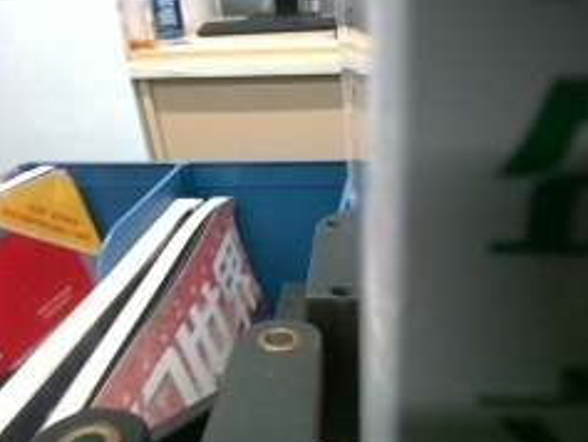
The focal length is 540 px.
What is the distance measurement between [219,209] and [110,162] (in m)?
0.064

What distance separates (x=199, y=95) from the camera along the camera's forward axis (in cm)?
140.8

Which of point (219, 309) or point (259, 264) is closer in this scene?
point (219, 309)

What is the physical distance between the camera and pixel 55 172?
270 millimetres

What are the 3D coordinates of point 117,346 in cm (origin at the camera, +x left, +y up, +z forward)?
(5.1, -3.7, 16.6)

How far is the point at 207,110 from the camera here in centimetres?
142.4

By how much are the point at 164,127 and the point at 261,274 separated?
1.267 m

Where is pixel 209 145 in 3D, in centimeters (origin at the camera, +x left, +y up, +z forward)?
(21.9, 20.2, 147.5)

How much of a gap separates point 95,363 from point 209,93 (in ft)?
4.264

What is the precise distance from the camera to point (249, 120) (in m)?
1.415

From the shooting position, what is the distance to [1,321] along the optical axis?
244 millimetres

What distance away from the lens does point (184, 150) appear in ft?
4.914

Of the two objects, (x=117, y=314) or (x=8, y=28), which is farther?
(x=8, y=28)

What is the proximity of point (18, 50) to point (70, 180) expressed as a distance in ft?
4.402

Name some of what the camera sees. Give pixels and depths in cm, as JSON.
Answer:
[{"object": "rack", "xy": [246, 187], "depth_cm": 26.3}]

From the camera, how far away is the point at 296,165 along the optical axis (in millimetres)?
253

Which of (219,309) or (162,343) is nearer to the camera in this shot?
(162,343)

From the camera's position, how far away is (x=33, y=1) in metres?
1.359
